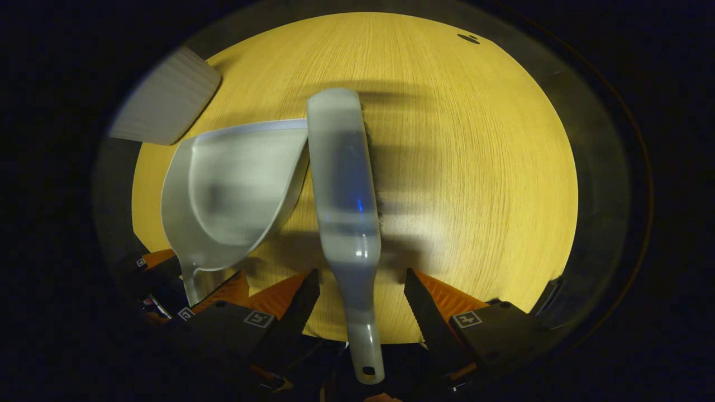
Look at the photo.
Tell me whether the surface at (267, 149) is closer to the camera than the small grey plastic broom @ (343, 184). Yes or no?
no
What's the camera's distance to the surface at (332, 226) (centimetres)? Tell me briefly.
From the lens, the surface at (332, 226) is about 10.9 centimetres away.
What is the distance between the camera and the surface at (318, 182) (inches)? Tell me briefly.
The surface at (318, 182) has a depth from the camera of 4.4 inches.
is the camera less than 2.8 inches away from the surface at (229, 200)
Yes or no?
no
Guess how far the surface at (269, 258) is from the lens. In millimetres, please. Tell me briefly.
The distance from the camera to the surface at (269, 258) is 154 millimetres.
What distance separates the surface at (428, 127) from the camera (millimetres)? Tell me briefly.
From the lens, the surface at (428, 127) is about 136 millimetres away.
